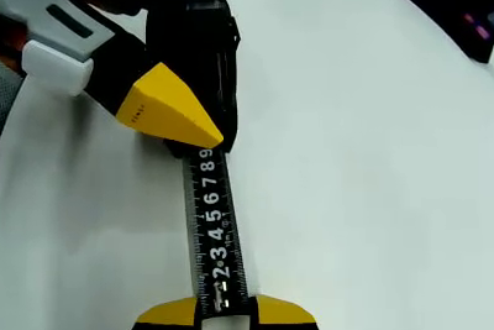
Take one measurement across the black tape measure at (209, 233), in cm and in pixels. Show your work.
Actual size ≈ 2.2 cm
Edges: (191, 237), (236, 229)
Size in pixels = √((236 - 191)² + (237 - 229)²) = 46 px
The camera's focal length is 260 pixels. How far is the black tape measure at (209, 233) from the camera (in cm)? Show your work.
Depth = focal length × actual size / size in pixels = 260 × 2.2 / 46 = 12.4 cm
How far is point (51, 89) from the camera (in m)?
0.20
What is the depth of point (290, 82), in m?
0.19
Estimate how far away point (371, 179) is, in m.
0.15
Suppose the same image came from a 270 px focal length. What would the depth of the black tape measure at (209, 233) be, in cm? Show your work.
Depth = focal length × actual size / size in pixels = 270 × 2.2 / 46 = 12.9 cm
